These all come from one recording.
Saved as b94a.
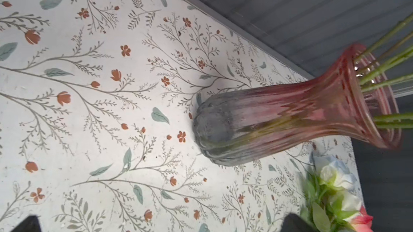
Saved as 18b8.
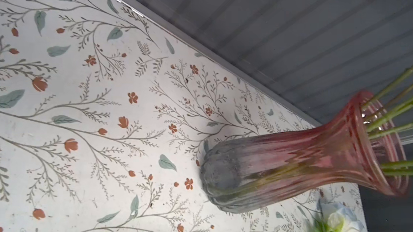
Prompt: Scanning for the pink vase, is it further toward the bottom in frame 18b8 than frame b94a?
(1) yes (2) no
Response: 1

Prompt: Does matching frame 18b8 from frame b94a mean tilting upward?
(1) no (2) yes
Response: 2

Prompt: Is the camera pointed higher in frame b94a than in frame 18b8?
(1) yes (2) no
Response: 2

